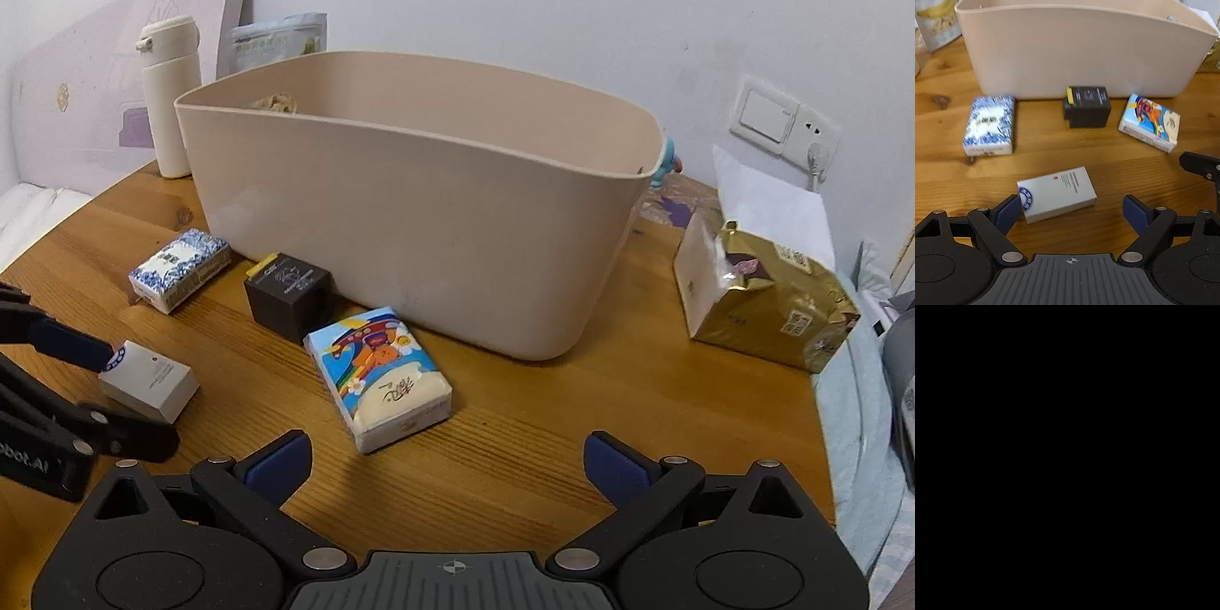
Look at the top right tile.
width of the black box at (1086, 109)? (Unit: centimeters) 4.6 centimeters
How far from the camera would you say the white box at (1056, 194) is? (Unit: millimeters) 157 millimeters
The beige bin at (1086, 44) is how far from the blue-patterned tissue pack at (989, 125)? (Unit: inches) 4.5 inches
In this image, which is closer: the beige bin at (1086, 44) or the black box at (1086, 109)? The beige bin
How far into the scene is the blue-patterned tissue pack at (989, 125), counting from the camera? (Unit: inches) 7.0 inches
